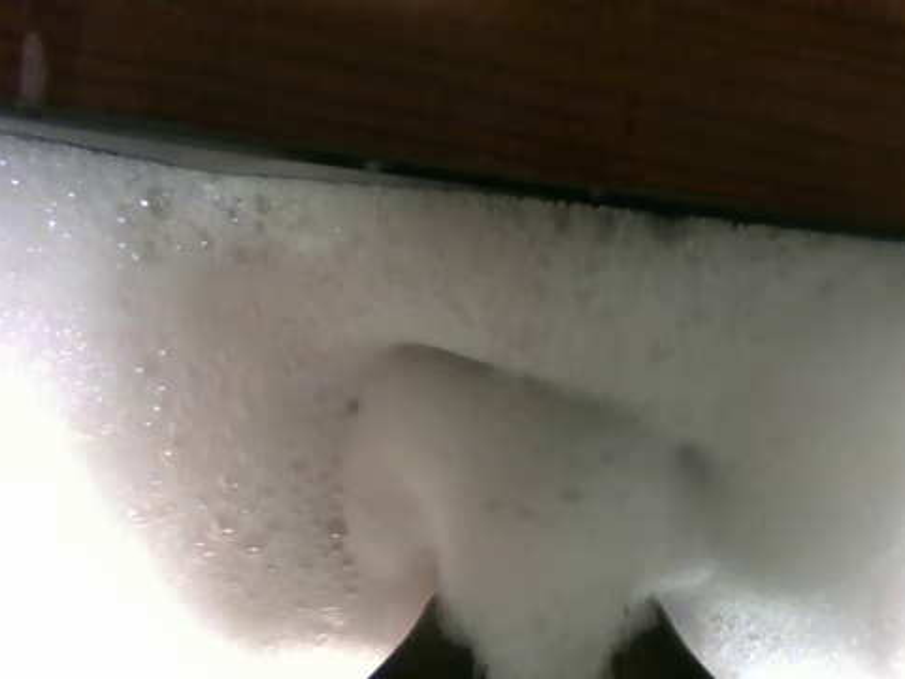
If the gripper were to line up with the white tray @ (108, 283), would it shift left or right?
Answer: Should be left.
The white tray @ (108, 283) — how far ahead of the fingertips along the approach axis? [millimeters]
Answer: About 8 millimeters.
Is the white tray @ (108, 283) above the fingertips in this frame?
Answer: Yes.
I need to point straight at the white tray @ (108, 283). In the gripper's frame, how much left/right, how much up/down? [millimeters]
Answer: Go 59 millimeters left and 42 millimeters up.
